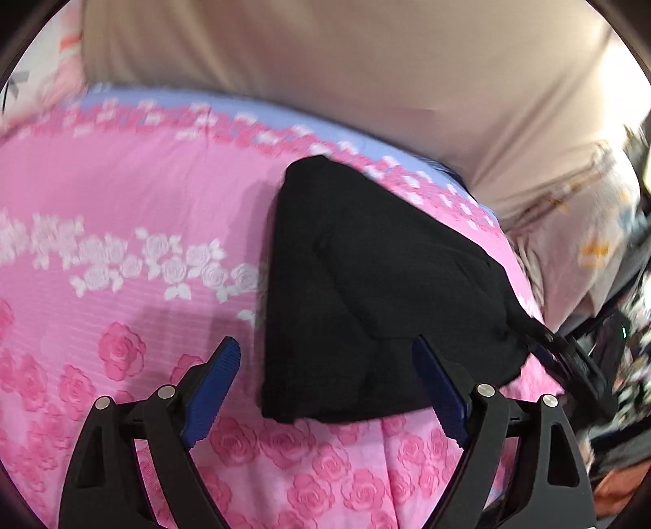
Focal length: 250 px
Locate a bed and estimate the distance from the camera (inches).
x=122, y=252, 5.8 in
